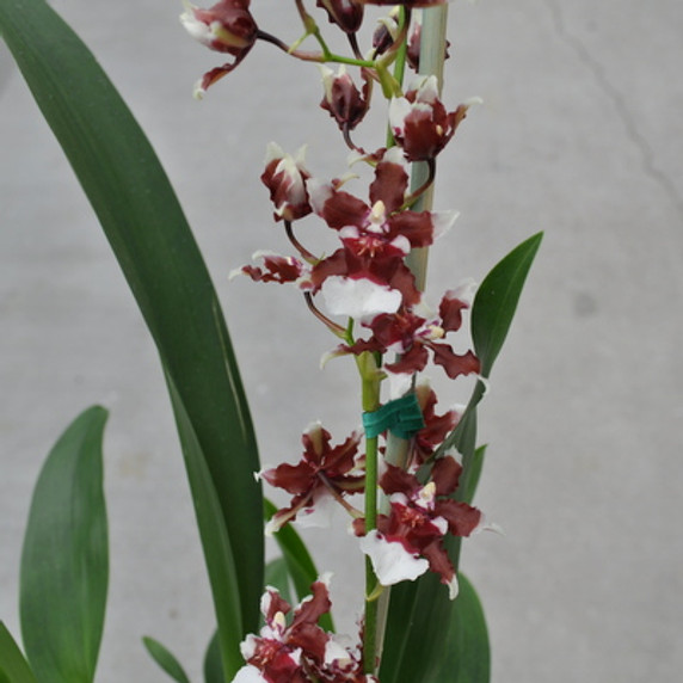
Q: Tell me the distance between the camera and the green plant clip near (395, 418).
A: about 44.6cm
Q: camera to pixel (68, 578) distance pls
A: about 61.1cm
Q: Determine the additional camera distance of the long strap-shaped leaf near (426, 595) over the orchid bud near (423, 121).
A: about 9.2cm
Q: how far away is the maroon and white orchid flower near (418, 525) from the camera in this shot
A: about 43.2cm
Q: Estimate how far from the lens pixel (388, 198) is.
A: about 40.5cm
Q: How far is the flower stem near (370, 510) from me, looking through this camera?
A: about 44.5cm
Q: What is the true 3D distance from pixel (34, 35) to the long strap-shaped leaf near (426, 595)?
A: about 20.6cm
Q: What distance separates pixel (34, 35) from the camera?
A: about 44.0cm
